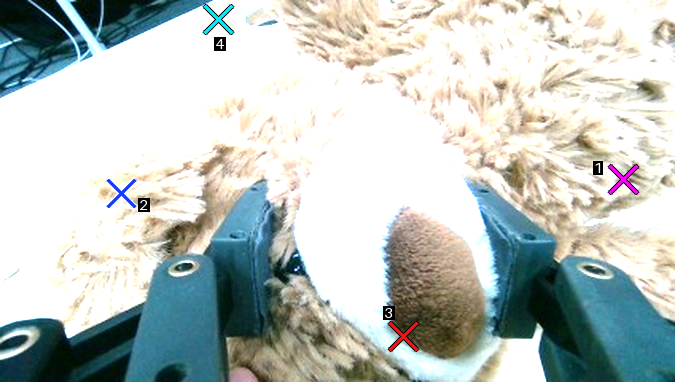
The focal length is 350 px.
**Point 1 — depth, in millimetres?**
139mm.

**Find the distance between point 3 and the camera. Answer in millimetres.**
80mm.

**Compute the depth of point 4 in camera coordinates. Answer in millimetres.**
356mm.

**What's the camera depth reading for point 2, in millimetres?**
101mm.

